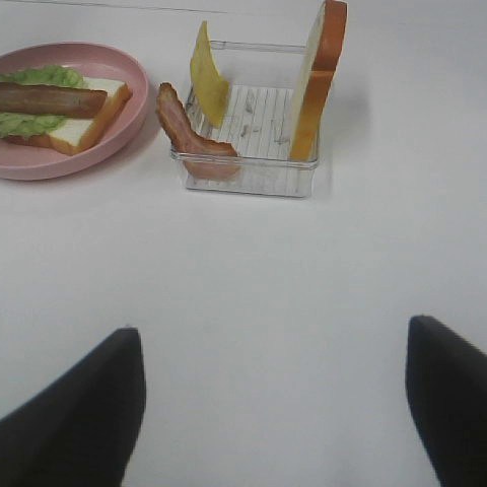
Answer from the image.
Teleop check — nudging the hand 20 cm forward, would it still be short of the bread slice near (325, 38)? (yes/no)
Yes.
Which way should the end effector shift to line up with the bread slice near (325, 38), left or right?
Right.
